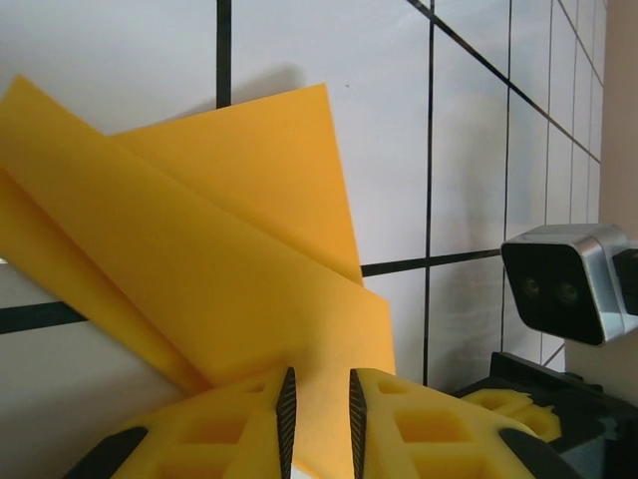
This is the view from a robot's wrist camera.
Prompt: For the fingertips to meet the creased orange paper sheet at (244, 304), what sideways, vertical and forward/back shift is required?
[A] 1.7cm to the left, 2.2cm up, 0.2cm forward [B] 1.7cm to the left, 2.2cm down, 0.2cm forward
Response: A

